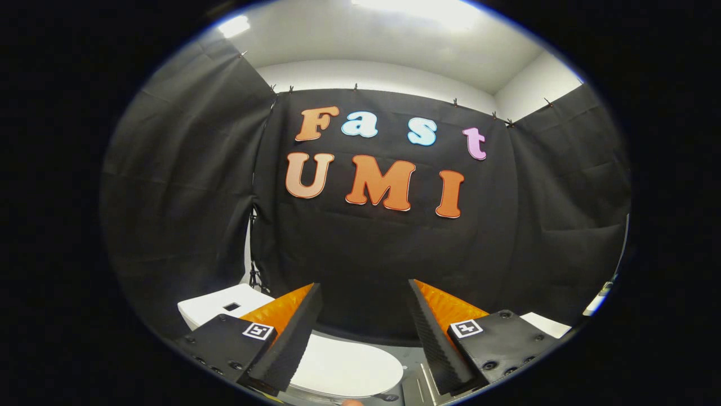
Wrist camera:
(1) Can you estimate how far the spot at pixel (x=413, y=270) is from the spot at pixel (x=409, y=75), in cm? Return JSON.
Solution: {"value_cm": 192.0}
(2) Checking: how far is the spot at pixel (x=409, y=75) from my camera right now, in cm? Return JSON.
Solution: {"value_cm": 128.1}
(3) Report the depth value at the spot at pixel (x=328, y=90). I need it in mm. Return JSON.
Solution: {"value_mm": 1107}
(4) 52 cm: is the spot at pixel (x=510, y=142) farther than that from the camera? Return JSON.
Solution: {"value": true}
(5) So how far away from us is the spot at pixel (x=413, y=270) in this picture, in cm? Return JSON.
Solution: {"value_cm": 102.0}
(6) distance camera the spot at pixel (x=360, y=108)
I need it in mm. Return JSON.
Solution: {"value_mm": 1089}
